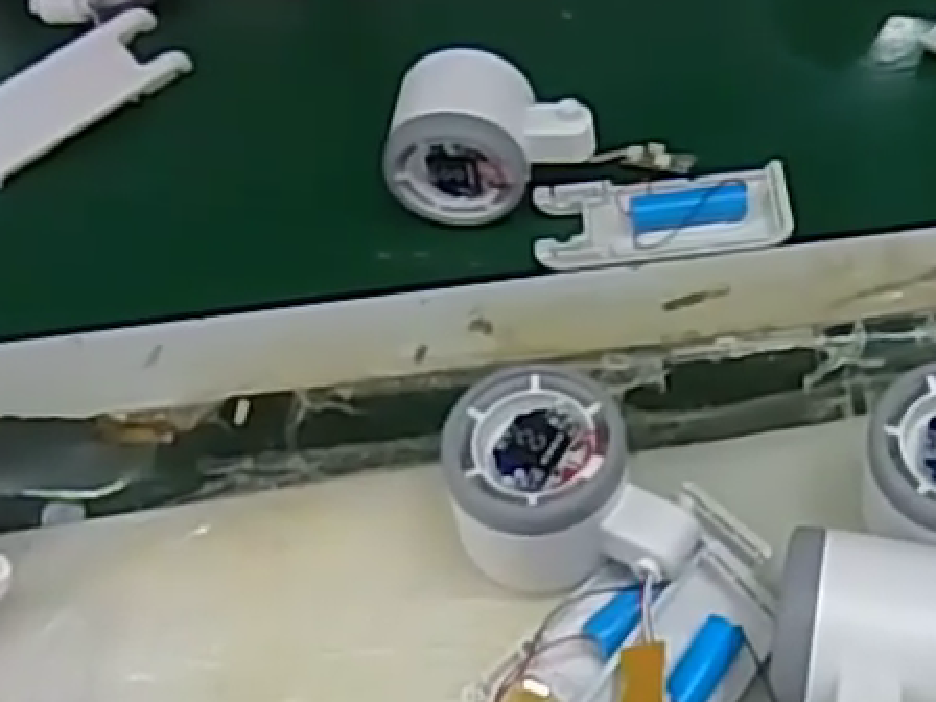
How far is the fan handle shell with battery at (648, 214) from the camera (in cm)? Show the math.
Edge pixels: (534, 244), (793, 214)
True size ≈ 10.8 cm
Apparent size = √((793 − 534)² + (244 − 214)²) = 261 px
Focal length ≈ 1300 px
Distance = focal length × true size / apparent size = 1300 × 10.8 / 261 = 53.8 cm
